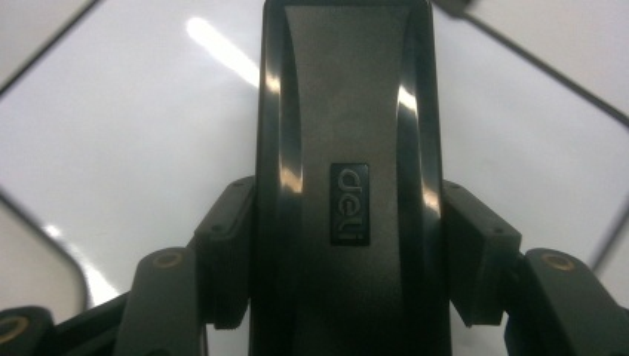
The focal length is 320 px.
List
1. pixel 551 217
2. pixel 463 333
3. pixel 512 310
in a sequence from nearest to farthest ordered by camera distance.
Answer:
pixel 512 310
pixel 463 333
pixel 551 217

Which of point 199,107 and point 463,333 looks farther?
point 199,107

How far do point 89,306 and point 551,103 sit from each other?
0.594ft

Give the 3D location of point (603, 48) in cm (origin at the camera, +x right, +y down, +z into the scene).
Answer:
(11.8, -5.3, 13.1)

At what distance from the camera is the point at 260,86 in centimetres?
8.4

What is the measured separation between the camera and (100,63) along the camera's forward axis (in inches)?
4.84

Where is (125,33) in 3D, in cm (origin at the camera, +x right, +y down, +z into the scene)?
(-7.4, -5.7, 12.5)

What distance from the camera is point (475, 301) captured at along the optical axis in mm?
68

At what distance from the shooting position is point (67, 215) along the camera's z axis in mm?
112

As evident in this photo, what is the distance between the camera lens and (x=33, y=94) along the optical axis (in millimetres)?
120

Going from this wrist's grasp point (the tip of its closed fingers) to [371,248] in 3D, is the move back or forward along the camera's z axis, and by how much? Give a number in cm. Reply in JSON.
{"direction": "back", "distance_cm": 3.7}

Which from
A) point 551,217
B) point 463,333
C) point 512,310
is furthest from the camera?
point 551,217

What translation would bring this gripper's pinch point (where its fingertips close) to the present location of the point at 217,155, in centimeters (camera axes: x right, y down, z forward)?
(-4.4, -1.5, 0.4)

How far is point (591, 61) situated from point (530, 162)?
0.055m

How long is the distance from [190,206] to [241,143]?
2.9 cm

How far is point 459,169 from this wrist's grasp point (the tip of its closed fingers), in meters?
0.045

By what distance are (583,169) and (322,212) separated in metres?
0.105

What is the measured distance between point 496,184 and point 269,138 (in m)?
0.085

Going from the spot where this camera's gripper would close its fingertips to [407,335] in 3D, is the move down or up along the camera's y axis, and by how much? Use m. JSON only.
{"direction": "down", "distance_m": 0.029}

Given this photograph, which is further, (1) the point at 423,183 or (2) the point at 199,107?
(2) the point at 199,107

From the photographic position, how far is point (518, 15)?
13.4 cm

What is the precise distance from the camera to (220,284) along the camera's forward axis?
2.54 inches

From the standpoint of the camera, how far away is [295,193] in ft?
0.255

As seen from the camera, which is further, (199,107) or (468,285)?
(199,107)

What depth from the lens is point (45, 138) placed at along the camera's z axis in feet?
0.384

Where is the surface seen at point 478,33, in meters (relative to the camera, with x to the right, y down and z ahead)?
(0.065, -0.057, 0.127)

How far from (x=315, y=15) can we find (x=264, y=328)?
0.260ft
